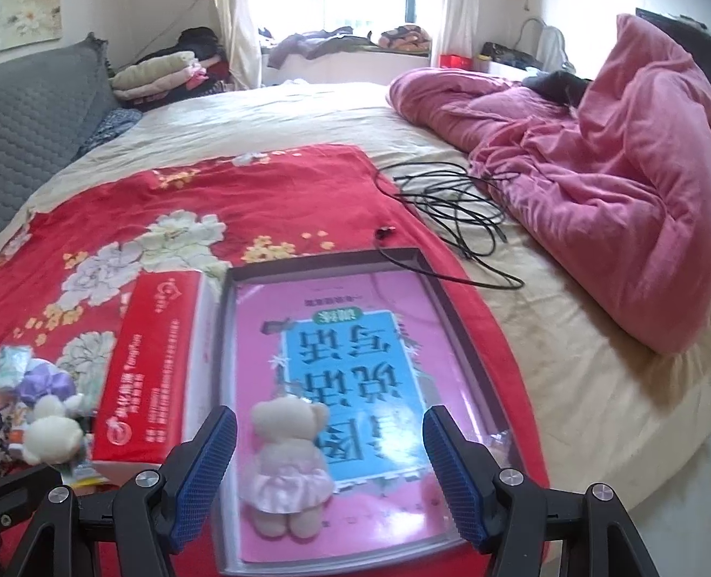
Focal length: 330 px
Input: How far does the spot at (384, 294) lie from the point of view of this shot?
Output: about 36.8 centimeters
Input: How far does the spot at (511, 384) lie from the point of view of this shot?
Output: about 27.8 centimeters
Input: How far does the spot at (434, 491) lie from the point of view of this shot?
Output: about 21.5 centimeters
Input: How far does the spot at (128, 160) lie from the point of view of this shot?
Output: about 76.9 centimeters
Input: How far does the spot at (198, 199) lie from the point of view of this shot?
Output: about 53.4 centimeters
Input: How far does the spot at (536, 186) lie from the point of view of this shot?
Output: about 47.9 centimeters
